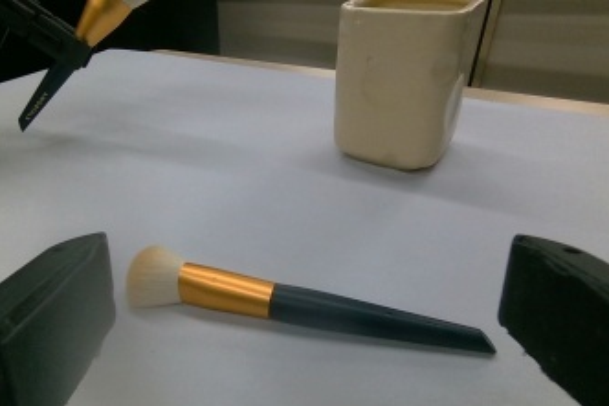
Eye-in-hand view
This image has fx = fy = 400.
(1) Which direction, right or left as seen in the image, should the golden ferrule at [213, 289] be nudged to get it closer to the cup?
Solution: right
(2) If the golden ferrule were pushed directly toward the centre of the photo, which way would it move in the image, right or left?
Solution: right
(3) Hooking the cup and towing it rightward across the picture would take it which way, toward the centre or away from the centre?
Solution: away from the centre
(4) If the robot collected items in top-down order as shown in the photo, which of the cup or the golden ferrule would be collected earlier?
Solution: the cup
